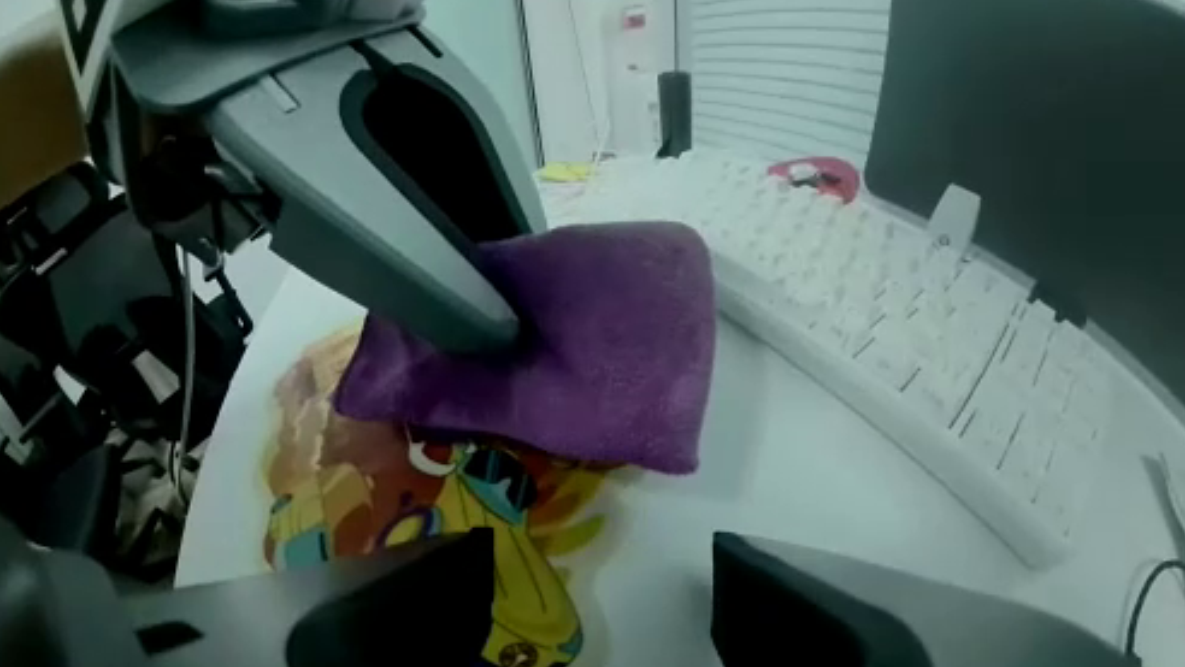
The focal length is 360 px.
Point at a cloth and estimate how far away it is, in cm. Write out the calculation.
Position in the image: (610, 369)
Edges: (515, 439), (547, 234)
Size in the image = sqrt((547 - 515)^2 + (439 - 234)^2) = 207 px
True size: about 6.9 cm
Distance from the camera = focal length * true size / size in the image = 360 * 6.9 / 207 = 12.0 cm
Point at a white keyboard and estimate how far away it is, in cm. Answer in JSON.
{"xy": [926, 338], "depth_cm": 12.6}
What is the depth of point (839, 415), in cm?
13.7
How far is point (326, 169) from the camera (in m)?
0.084
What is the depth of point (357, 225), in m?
0.089
